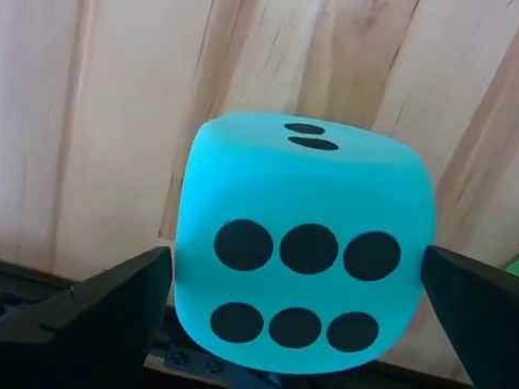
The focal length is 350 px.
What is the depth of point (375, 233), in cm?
9.8
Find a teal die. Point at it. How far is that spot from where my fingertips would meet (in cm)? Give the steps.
Where the fingertips would meet: pixel (299, 259), depth ≈ 11.0 cm
Teal die: pixel (302, 243), depth ≈ 9.7 cm
Ahead = object depth - fingertip depth = 9.7 - 11.0 = -1.3 cm
Right of the fingertips ≈ 0.0 cm
Down from the fingertips ≈ -0.6 cm
Distance = √(ahead² + right² + down²) = √((-1.3)² + 0.0² + (-0.6)²) = 1.4 cm
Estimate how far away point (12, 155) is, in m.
0.177
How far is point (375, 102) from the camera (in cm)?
16.2
